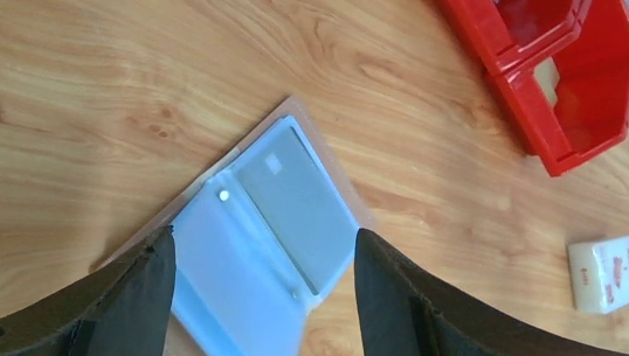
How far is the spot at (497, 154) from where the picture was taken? 0.472 m.
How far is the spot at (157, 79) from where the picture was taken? 0.252 m.
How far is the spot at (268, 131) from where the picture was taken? 0.286 m.
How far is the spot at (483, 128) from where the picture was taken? 0.461 m.
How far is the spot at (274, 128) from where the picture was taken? 0.290 m.
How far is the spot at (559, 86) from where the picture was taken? 0.553 m.
